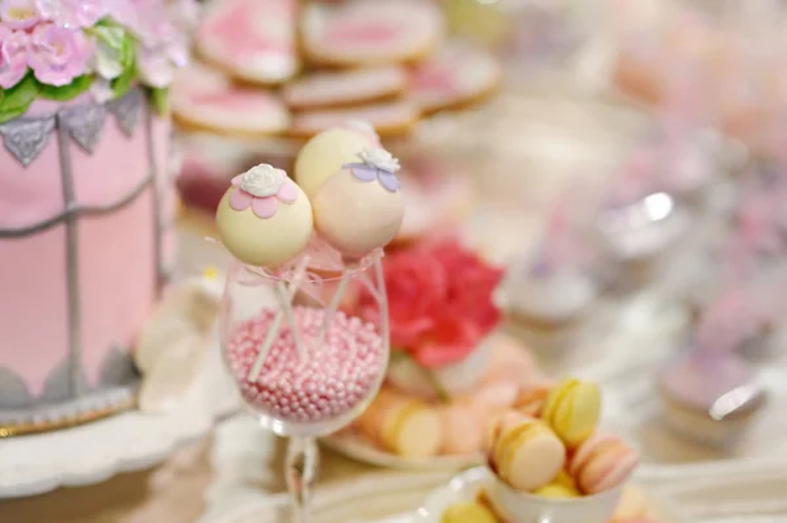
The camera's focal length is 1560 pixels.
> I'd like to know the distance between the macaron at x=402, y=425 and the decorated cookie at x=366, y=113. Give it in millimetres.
Approximately 296 millimetres.
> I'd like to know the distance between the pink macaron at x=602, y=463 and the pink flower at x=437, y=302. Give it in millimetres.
Approximately 149 millimetres.
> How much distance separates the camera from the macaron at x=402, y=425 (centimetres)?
Approximately 77.7 centimetres.
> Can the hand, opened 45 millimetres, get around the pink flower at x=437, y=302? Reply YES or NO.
NO.
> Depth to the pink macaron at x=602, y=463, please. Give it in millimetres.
Approximately 668 millimetres.
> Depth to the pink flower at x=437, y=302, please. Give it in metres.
Approximately 0.783 metres.
